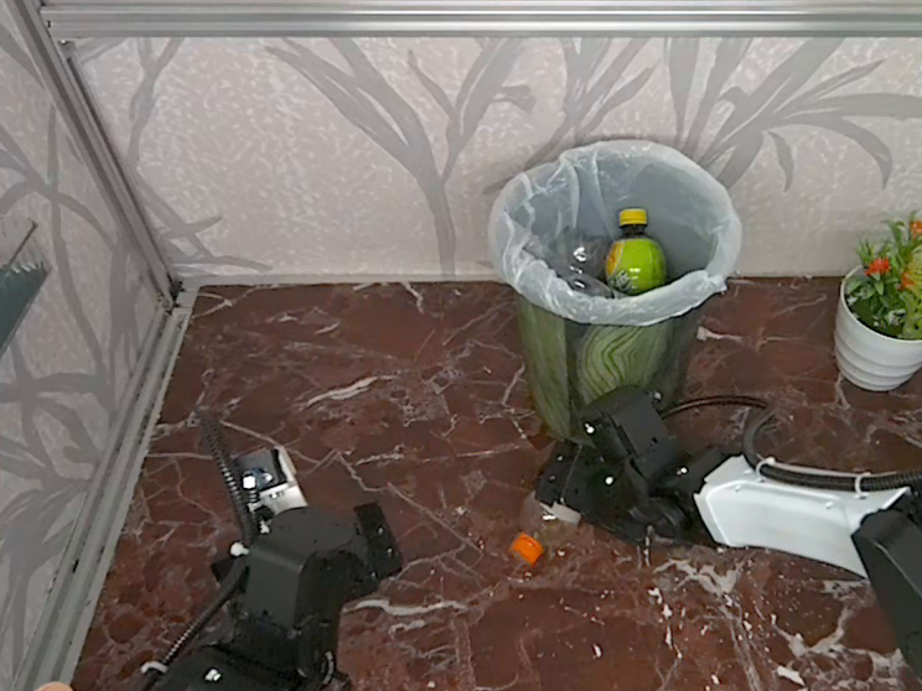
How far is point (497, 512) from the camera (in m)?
1.012
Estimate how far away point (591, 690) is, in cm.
88.5
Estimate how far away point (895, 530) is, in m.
0.549
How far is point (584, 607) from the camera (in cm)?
93.6
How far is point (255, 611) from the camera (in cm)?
59.9
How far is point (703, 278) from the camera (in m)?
0.863
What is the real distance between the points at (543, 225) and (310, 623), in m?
0.531
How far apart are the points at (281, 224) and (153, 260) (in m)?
0.184
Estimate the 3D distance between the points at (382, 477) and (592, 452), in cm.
27.7
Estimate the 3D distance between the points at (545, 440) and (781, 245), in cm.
43.5
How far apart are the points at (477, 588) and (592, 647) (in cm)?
13.4
